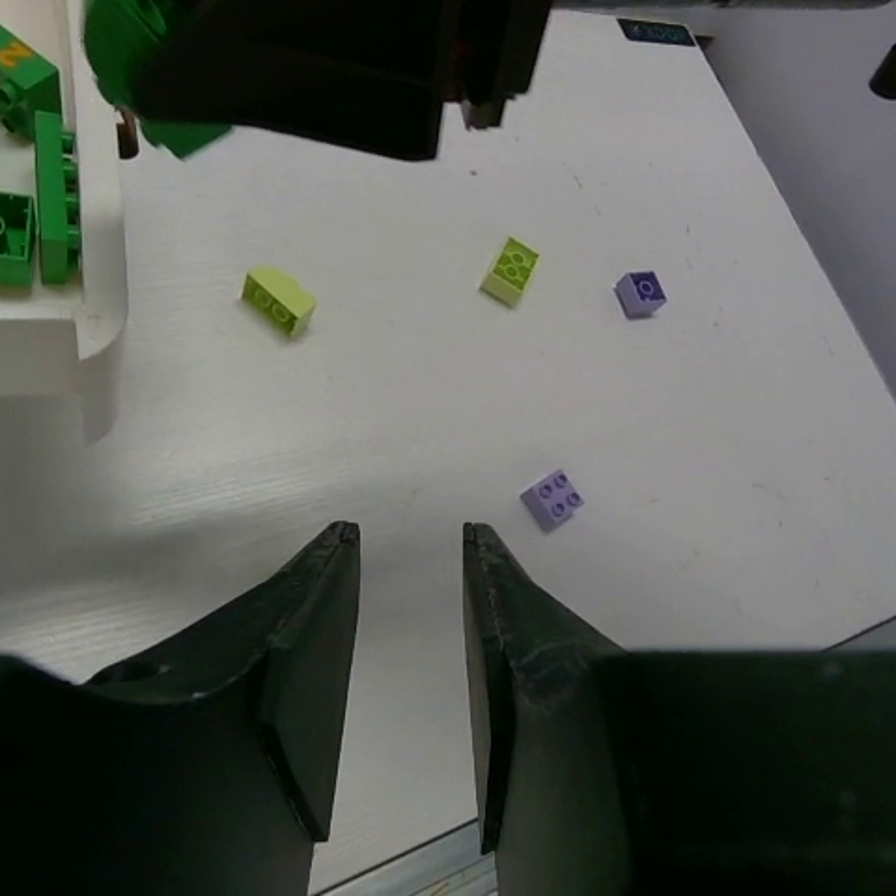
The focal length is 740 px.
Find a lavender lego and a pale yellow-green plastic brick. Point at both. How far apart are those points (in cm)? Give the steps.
Lavender lego: pixel (551, 499), depth ≈ 53.1 cm
Pale yellow-green plastic brick: pixel (269, 290), depth ≈ 49.5 cm
Difference in the image plane ≈ 24.3 cm
Depth difference = 53.1 − 49.5 = 3.6 cm
Total distance = √(difference in the image plane² + depth difference²) = √(24.3² + 3.6²) = 24.6 cm
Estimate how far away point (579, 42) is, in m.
0.78
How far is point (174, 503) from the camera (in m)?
0.45
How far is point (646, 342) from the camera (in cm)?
65.0
